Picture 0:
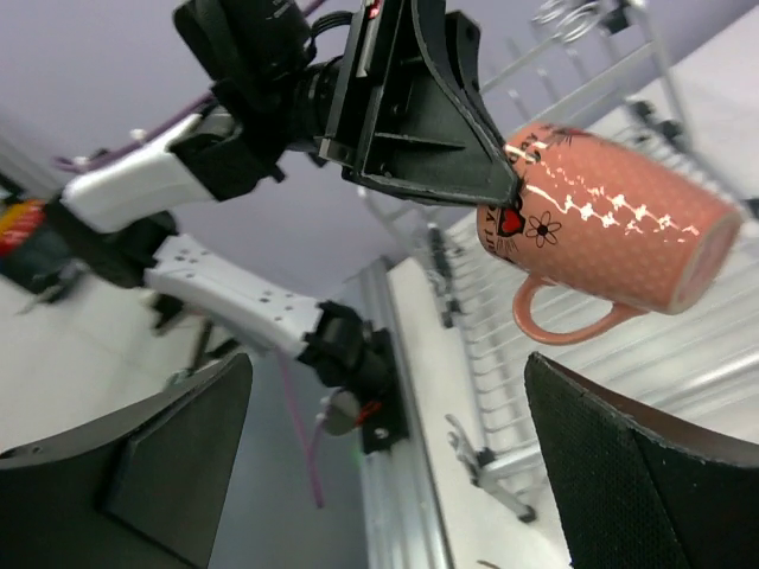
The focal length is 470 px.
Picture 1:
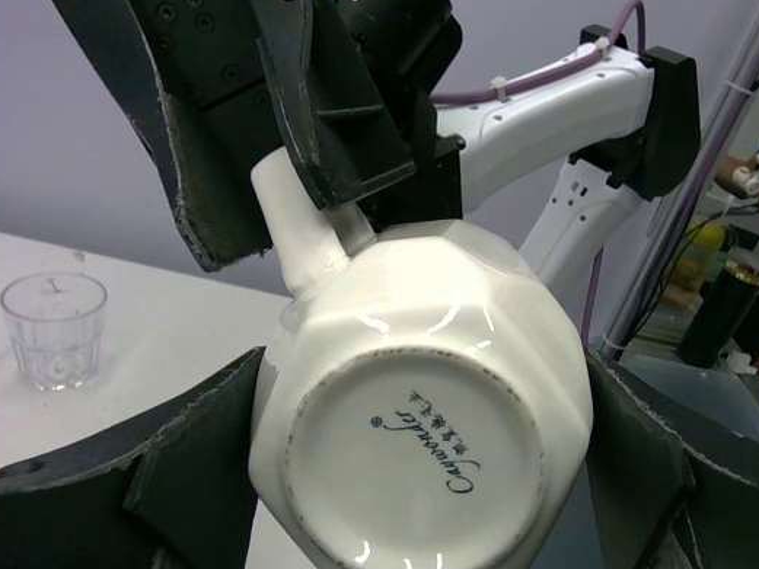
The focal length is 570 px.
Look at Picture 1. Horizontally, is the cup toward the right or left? Left.
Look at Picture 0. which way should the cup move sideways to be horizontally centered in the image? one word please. Left.
